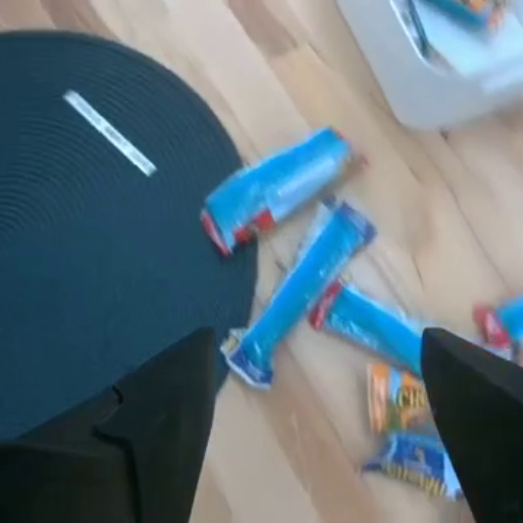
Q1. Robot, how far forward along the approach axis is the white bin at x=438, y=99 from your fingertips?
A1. 21.7 centimetres.

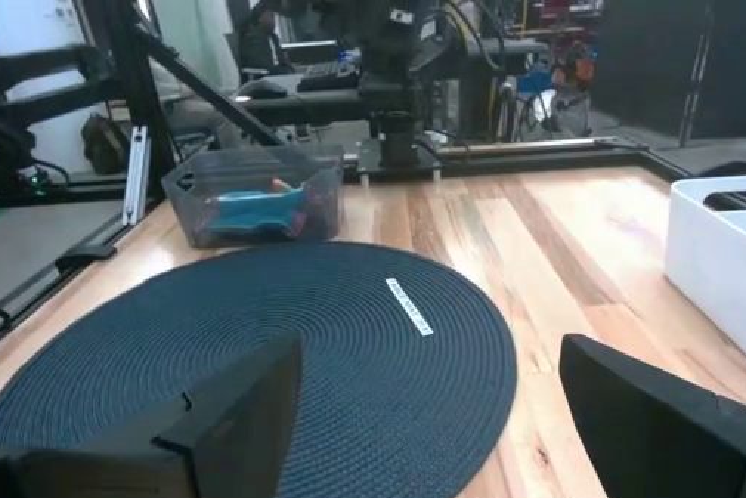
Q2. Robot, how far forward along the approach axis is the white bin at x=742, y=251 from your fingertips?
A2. 21.1 centimetres.

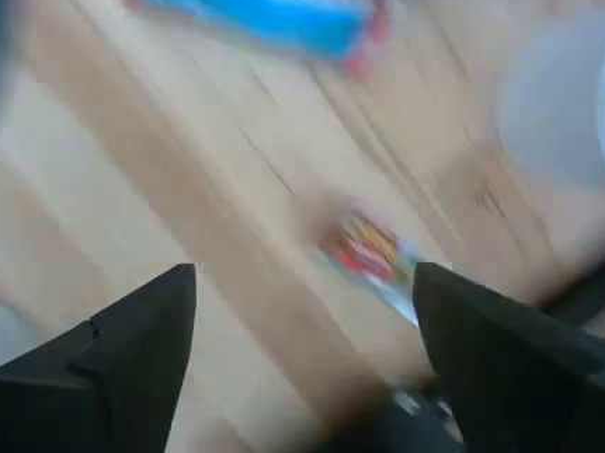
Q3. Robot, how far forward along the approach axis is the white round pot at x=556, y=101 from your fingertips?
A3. 11.6 centimetres.

